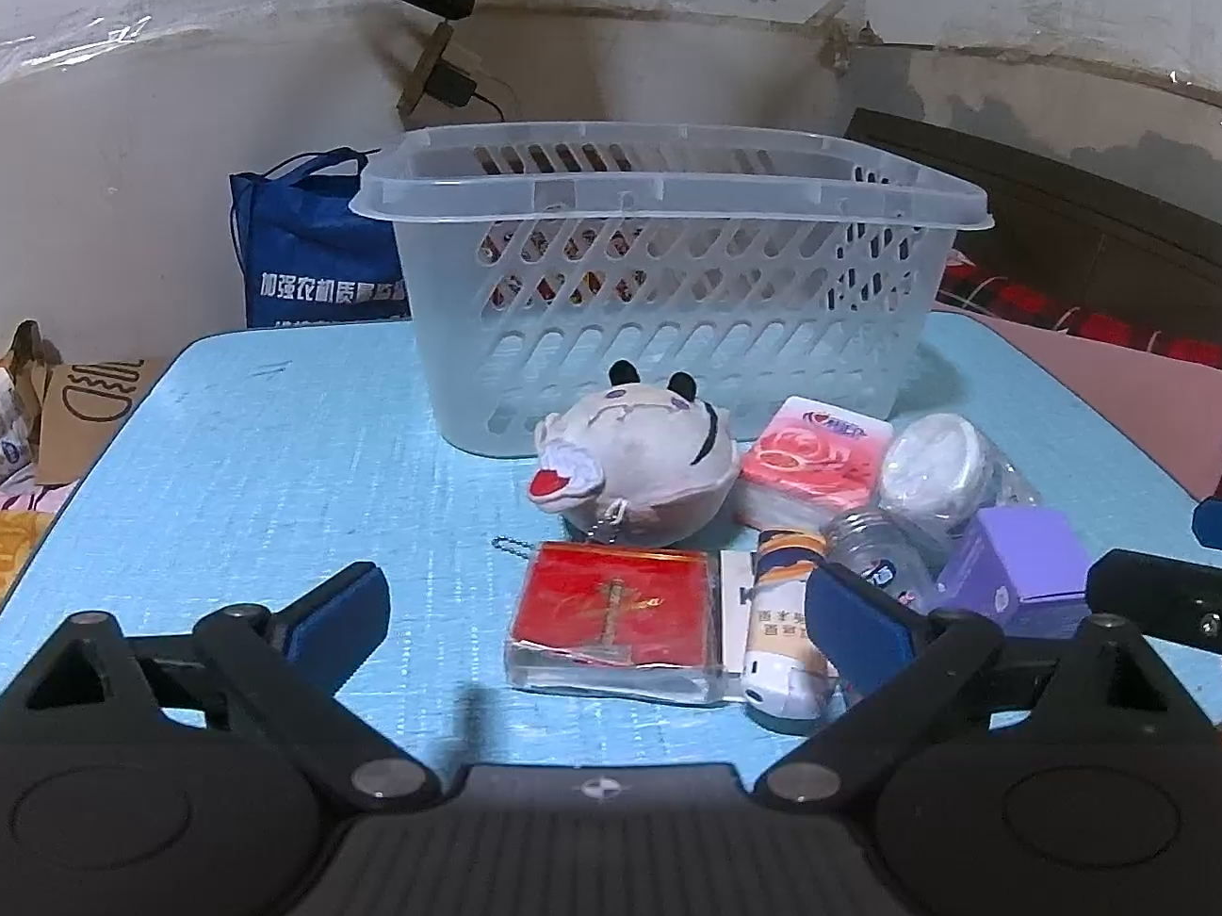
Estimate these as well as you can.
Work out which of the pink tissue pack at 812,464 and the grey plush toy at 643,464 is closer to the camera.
grey plush toy

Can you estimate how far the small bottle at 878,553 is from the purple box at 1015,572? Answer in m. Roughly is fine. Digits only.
0.05

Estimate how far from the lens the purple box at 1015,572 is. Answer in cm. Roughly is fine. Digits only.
18

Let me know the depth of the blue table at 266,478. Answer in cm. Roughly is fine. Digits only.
30

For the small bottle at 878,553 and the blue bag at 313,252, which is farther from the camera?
blue bag

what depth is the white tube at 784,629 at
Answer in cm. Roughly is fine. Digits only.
19

